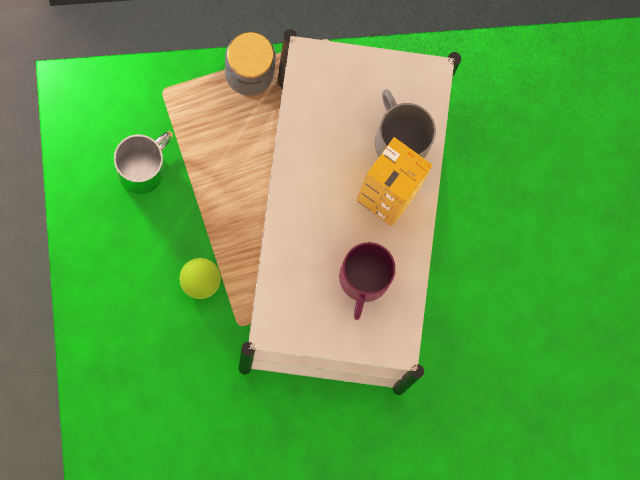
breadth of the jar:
0.08 m
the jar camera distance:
3.34 m
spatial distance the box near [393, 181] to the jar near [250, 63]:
0.53 m
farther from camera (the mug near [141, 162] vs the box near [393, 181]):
the mug
